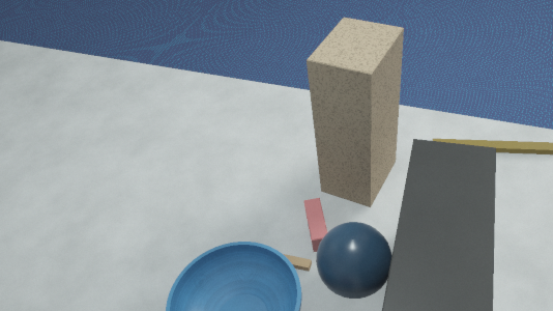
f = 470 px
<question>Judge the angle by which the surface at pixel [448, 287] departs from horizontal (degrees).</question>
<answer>0 degrees</answer>
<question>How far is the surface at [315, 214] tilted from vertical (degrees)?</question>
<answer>90 degrees</answer>
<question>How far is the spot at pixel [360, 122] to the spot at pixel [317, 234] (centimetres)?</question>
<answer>11.5 centimetres</answer>
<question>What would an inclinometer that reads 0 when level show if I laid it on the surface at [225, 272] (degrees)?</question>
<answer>42 degrees</answer>
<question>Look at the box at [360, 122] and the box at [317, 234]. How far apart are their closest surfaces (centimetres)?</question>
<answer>2.3 centimetres</answer>
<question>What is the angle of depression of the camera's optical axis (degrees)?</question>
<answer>43 degrees</answer>
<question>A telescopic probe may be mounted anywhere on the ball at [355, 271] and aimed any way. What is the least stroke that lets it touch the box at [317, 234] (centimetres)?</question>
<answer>1.0 centimetres</answer>
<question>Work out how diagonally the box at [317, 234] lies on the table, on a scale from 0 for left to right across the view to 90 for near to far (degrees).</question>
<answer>84 degrees</answer>
